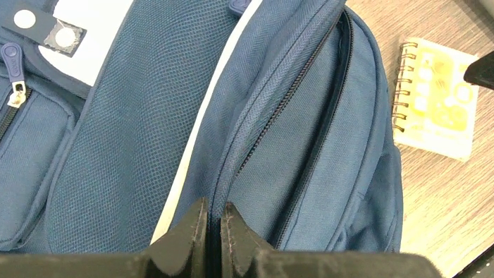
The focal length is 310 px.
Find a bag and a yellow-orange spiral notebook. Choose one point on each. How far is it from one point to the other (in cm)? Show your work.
Bag: pixel (69, 154), depth ~ 20.5 cm
Yellow-orange spiral notebook: pixel (434, 106), depth ~ 29.6 cm
Offset in the image plane ~ 31.7 cm
Depth offset = 29.6 - 20.5 = 9.1 cm
Distance = sqrt(offset in the image plane**2 + depth offset**2) = sqrt(31.7**2 + 9.1**2) = 33.0 cm
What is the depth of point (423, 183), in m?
0.298
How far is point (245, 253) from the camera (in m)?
0.082
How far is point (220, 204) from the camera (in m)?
0.122
